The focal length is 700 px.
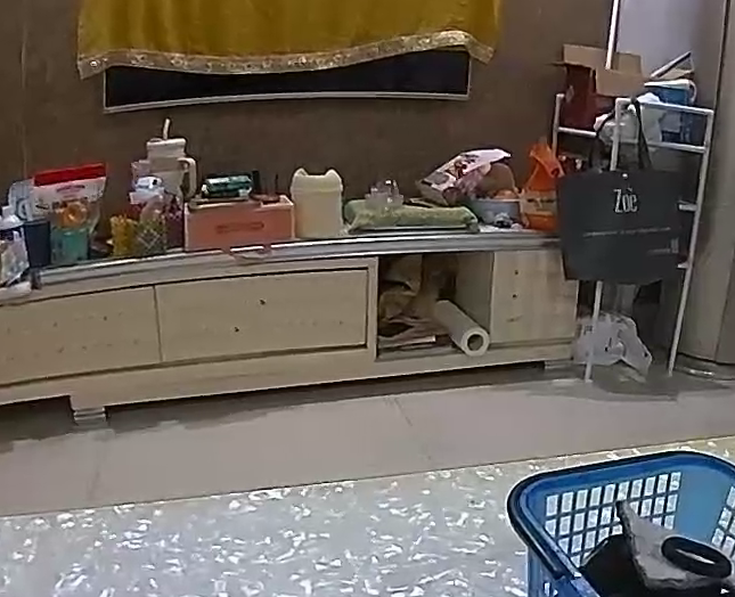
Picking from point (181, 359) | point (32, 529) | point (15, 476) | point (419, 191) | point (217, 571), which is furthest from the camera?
point (419, 191)

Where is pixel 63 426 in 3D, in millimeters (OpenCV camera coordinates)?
(-810, 294, 1697)

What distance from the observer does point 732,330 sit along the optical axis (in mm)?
2043

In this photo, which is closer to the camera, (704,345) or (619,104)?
(619,104)

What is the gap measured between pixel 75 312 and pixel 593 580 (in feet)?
5.008

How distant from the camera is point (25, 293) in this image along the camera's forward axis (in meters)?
1.544

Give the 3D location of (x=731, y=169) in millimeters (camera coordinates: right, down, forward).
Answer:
(1070, -439, 1899)

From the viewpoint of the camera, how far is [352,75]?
6.320 feet

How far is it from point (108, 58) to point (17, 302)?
67.9 centimetres

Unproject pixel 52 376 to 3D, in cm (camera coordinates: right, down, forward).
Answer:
(-81.3, 16.0, 166.1)

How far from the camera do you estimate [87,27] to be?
1.689 m

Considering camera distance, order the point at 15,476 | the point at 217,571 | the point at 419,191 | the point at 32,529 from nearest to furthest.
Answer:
the point at 217,571 → the point at 32,529 → the point at 15,476 → the point at 419,191

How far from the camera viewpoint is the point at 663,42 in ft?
6.815

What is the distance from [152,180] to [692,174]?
146.6 cm

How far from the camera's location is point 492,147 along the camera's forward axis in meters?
2.108

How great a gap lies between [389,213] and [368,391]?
0.474m

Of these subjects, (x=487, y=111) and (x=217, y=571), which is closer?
(x=217, y=571)

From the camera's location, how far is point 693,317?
2.050 m

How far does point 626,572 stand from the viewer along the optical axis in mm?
358

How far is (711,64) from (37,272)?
1.957 m

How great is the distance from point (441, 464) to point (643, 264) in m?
0.795

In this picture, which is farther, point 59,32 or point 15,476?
point 59,32

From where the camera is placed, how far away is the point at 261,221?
167.5 cm
